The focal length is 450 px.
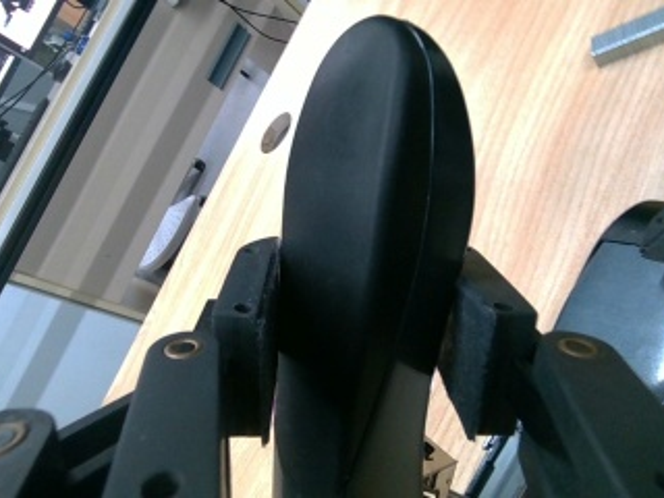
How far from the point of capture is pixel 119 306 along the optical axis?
1.427 meters

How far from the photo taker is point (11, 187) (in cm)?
118.3

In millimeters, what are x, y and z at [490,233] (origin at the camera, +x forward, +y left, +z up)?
(251, -86, 9)

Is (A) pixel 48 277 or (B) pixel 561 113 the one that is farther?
(A) pixel 48 277

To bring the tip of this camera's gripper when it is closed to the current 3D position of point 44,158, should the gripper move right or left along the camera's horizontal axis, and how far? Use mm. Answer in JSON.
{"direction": "left", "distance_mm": 687}

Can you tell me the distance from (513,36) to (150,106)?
4.444 ft

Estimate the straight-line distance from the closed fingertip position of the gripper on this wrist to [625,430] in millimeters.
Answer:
69

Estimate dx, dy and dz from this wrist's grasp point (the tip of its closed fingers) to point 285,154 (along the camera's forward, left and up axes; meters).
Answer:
(0.336, 0.050, 0.102)

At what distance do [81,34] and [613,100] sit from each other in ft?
4.736

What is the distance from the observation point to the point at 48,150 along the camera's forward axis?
3.420ft

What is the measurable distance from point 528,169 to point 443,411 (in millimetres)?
137

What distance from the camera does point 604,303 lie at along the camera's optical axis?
0.602 feet

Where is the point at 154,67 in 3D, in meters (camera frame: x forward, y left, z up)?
(1.392, 0.564, 0.576)

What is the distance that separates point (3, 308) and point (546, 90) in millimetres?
1419

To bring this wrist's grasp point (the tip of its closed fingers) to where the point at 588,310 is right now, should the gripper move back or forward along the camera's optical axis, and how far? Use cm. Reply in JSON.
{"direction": "forward", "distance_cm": 7.3}

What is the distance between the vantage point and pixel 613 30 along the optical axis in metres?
0.235

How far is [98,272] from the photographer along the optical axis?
1.388 m

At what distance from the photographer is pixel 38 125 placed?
1.391 m

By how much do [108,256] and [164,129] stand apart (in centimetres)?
45.1

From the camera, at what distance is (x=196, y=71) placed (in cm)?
147.9

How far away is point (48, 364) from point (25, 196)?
56.7 centimetres

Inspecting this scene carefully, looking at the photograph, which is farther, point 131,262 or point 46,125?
point 131,262

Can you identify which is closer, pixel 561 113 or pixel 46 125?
pixel 561 113

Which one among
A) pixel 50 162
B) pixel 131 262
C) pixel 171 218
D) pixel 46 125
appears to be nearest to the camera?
pixel 50 162

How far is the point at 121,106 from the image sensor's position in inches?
53.20

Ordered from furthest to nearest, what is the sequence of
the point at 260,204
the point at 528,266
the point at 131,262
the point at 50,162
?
1. the point at 131,262
2. the point at 50,162
3. the point at 260,204
4. the point at 528,266

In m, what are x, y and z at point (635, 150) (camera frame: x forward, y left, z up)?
(0.215, -0.140, 0.046)
